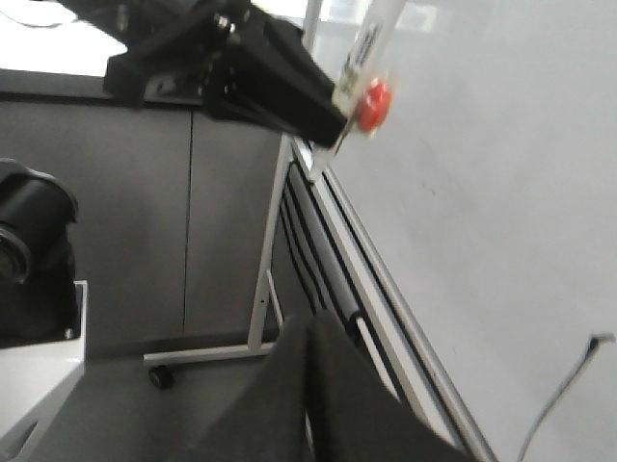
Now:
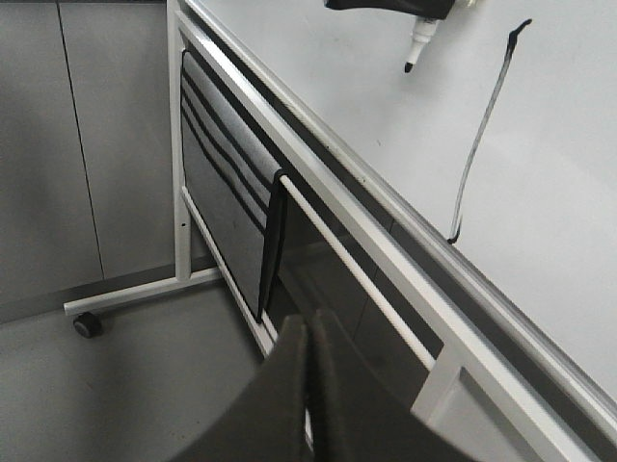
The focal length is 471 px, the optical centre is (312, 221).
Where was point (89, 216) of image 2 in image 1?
[181, 282]
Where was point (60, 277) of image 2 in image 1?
[146, 330]
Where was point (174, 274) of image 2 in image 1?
[246, 342]
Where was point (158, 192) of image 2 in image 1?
[245, 269]
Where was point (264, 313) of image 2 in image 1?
hidden
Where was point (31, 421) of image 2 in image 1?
out of view
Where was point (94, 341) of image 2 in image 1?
[164, 393]
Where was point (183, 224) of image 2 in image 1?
[262, 301]
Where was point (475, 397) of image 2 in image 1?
out of view
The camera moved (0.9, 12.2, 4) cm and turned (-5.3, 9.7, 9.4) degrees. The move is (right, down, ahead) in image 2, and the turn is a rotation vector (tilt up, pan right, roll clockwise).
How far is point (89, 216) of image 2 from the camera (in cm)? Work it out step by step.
Match in image 1: (181, 282)
Lens distortion: small
Without the rotation = (181, 282) rotated by (5.3, -9.7, -9.4) degrees = (101, 269)
Shift in y = 269 − 216 = 53 px
Pixels from centre = 269 − 221 = 48 px
Depth = (focal length × move down − pixels from centre × move ahead) / shift = (471 × 12.2 − 48 × 4) / 53 = (5746.2 − 192) / 53 = 5554.2 / 53 = 104.8 cm
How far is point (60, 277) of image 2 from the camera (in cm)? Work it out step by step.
Match in image 1: (146, 330)
Lens distortion: small
Without the rotation = (146, 330) rotated by (5.3, -9.7, -9.4) degrees = (73, 325)
Shift in y = 325 − 277 = 48 px
Pixels from centre = 325 − 221 = 104 px
Depth = (focal length × move down − pixels from centre × move ahead) / shift = (471 × 12.2 − 104 × 4) / 48 = (5746.2 − 416) / 48 = 5330.2 / 48 = 111.0 cm
